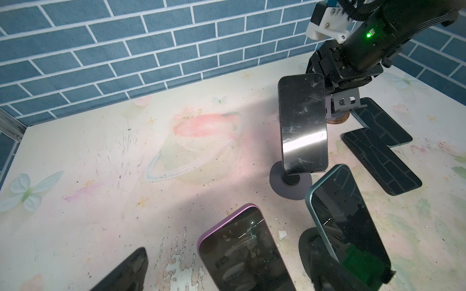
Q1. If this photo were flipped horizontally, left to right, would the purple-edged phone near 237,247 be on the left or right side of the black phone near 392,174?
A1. Right

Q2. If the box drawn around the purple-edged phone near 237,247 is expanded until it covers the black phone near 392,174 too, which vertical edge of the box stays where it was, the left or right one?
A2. Left

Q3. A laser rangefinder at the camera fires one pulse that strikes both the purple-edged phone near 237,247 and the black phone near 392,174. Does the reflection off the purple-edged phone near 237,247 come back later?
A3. No

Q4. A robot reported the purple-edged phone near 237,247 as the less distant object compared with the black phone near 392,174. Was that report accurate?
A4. Yes

